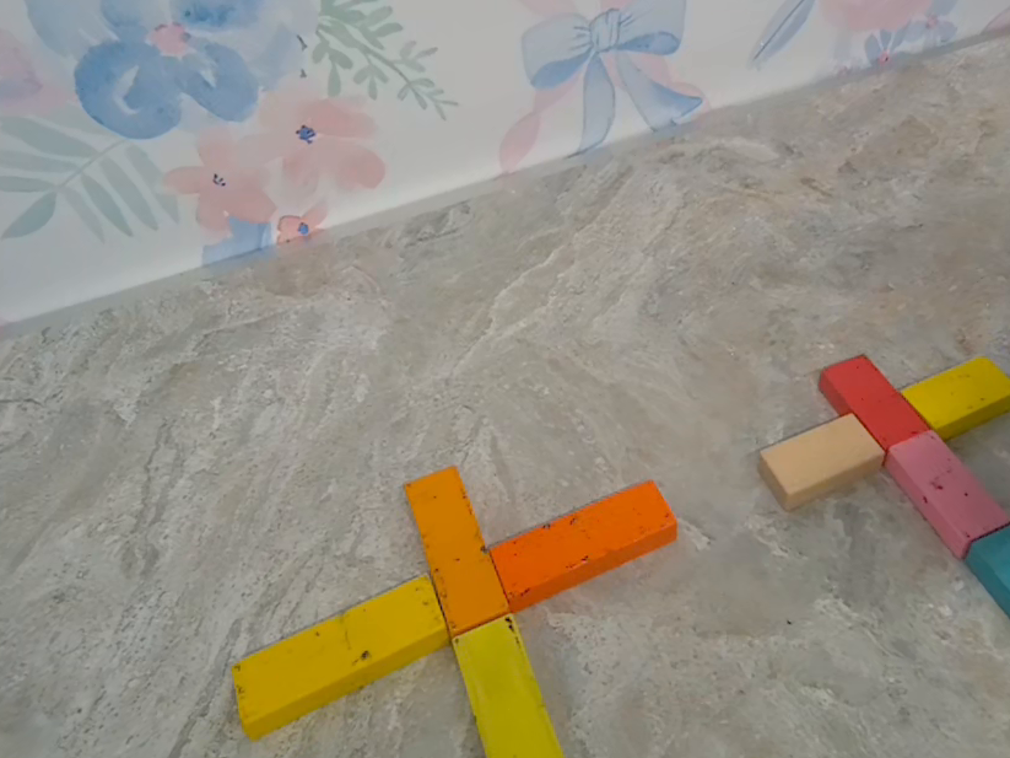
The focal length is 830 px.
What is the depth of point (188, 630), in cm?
38.9
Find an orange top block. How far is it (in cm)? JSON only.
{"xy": [571, 549], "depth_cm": 39.5}
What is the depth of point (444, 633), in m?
0.37
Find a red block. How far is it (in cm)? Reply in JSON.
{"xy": [857, 386], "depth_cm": 46.5}
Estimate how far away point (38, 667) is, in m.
0.38
